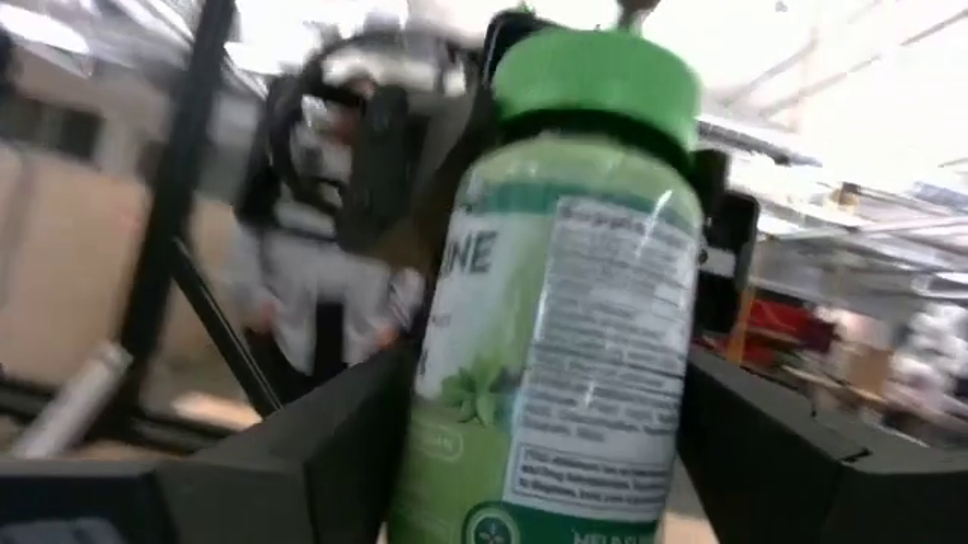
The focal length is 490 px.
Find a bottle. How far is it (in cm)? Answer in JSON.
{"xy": [539, 455], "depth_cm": 7.3}
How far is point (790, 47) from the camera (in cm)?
313.3
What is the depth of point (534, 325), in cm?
7.5
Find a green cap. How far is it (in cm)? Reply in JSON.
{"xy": [596, 70], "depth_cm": 8.7}
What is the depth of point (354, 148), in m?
0.16
